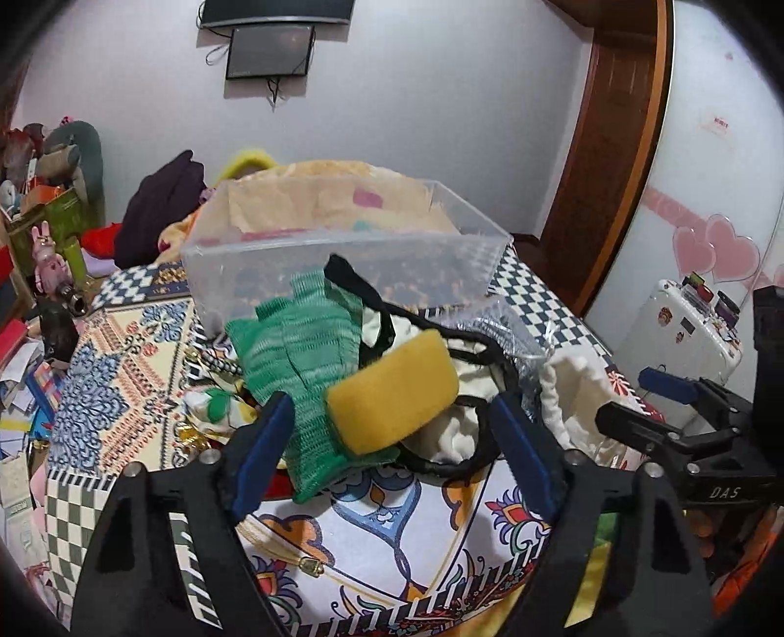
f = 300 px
What's the minimum gripper opening that fits around the yellow sponge seen at [379, 405]? roughly 3.4 centimetres
